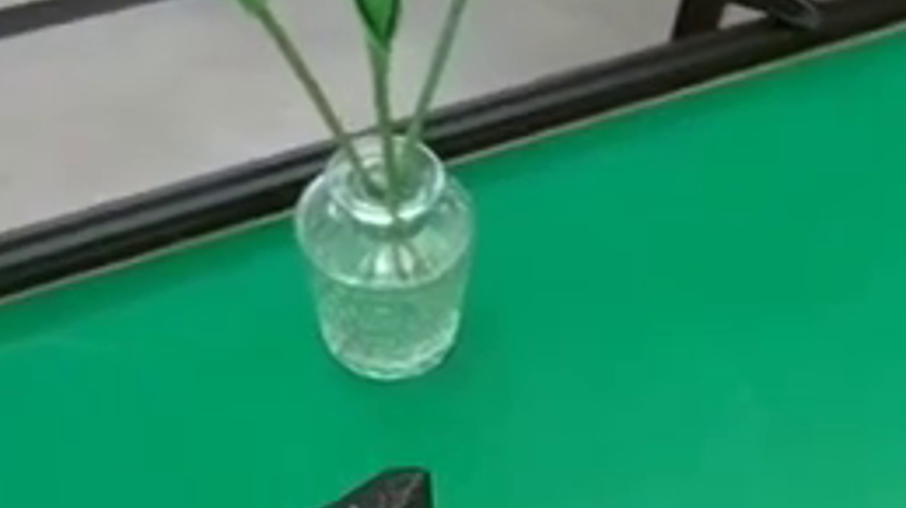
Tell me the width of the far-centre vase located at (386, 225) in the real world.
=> ~6.4 cm
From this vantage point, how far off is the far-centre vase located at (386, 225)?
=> ~44.1 cm
